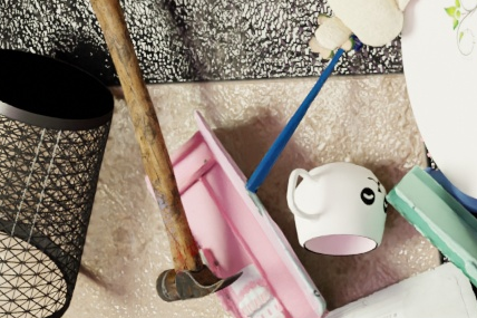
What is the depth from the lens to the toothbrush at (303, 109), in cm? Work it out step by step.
Opposite edges: (356, 38), (247, 189)
True span across the line of sight ~ 17.7 cm
Apparent span = sqrt((356 - 247)**2 + (189 - 38)**2) = 186 px
Focal length ~ 1020 px
Depth = focal length * true span / apparent span = 1020 * 17.7 / 186 = 97.1 cm
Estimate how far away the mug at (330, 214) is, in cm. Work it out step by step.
Opposite edges: (288, 205), (385, 205)
True span across the line of sight ~ 9.2 cm
Apparent span = 385 - 288 = 97 px
Depth = focal length * true span / apparent span = 1020 * 9.2 / 97 = 96.7 cm
